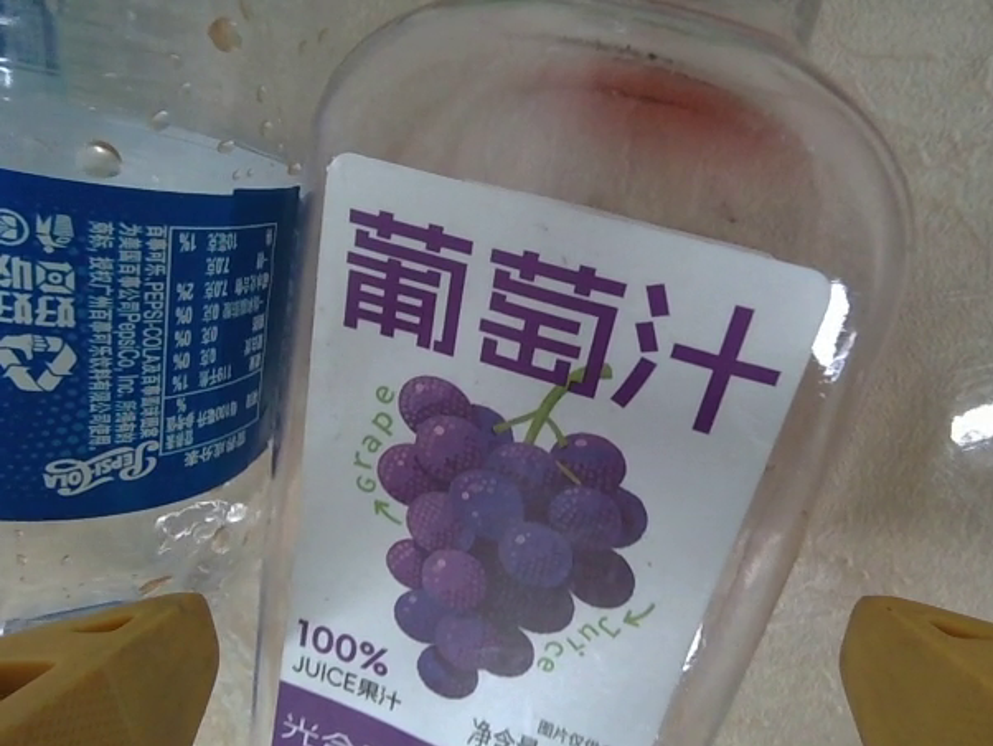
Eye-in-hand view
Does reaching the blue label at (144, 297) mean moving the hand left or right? Relative to my fingers, the blue label at (144, 297) is on my left.
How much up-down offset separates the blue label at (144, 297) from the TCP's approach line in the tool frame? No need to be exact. Measured in the wrist cam image, the blue label at (144, 297)'s vertical distance from the end effector's aim line is 5 cm up.
